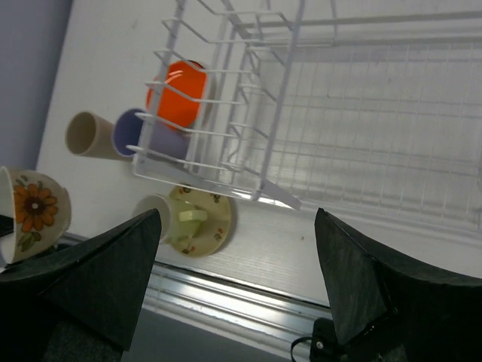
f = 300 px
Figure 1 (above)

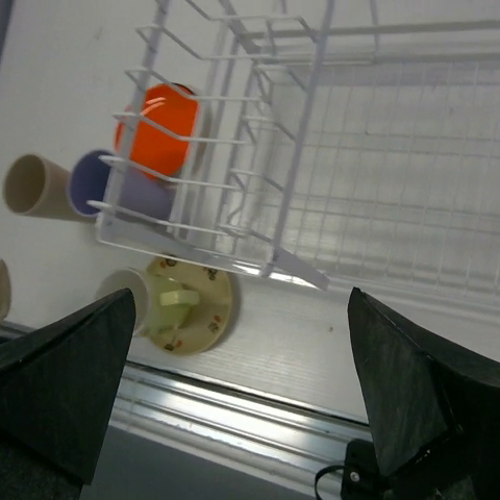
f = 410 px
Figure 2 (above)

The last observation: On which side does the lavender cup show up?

Left.

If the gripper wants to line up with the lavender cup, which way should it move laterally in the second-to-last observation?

Left.

